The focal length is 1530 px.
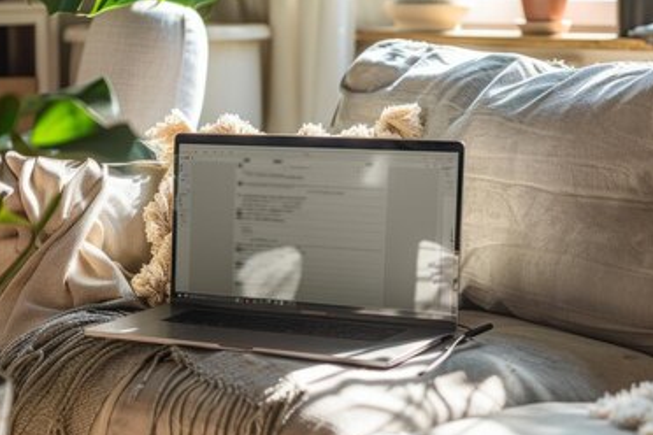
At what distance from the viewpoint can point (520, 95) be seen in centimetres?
234

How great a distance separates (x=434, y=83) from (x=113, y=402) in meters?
0.80

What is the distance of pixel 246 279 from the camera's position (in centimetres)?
224

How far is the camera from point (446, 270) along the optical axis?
2.13 m

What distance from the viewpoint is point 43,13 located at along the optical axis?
3.73 meters

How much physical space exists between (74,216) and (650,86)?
90 centimetres

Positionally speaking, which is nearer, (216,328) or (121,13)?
(216,328)

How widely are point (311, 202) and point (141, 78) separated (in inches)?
30.2

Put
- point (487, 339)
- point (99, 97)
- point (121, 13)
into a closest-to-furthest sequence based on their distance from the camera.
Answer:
point (99, 97) < point (487, 339) < point (121, 13)

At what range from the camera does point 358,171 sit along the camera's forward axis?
85.5 inches

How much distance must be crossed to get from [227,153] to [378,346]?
0.41m

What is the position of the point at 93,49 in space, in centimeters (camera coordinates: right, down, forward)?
(-45, -32, 294)

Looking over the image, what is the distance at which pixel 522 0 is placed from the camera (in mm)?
3235

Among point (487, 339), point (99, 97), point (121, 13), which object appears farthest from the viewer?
point (121, 13)

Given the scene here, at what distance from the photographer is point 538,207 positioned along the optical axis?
2.23m

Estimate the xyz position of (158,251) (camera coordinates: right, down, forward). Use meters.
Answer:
(-0.26, 0.05, 2.35)

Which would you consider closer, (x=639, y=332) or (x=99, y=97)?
(x=99, y=97)

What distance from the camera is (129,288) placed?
7.77ft

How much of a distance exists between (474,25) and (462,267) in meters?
1.38

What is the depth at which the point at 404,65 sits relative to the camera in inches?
102

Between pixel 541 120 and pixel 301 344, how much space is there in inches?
20.9

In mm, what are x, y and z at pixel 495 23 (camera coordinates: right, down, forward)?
(399, -457, 3586)

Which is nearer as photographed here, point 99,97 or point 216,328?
point 99,97
